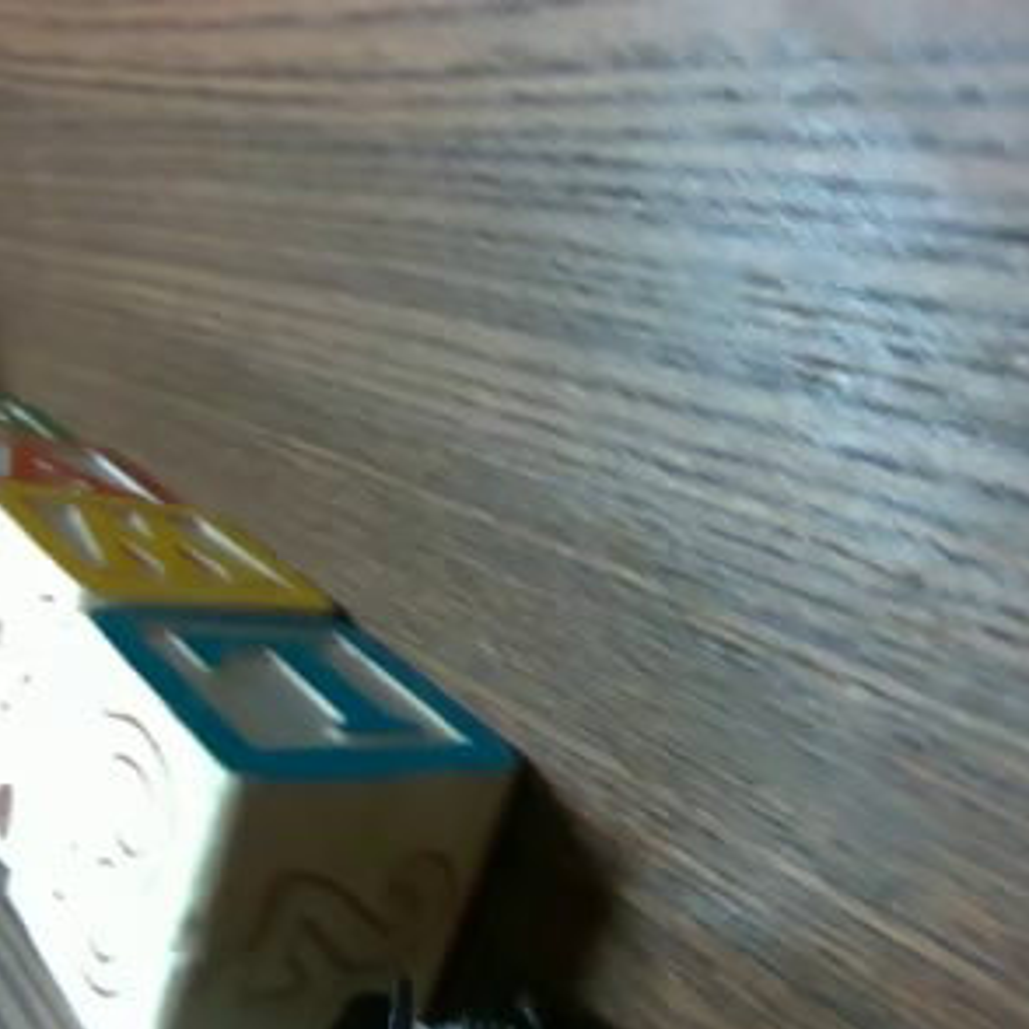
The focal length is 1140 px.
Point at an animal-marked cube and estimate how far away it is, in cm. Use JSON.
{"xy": [253, 799], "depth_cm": 8.1}
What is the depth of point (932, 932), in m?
0.074
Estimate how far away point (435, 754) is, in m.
0.095
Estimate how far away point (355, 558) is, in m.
0.119
